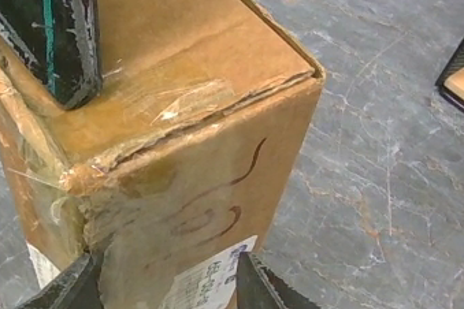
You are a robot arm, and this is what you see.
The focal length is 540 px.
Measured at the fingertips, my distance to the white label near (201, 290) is 2 inches.
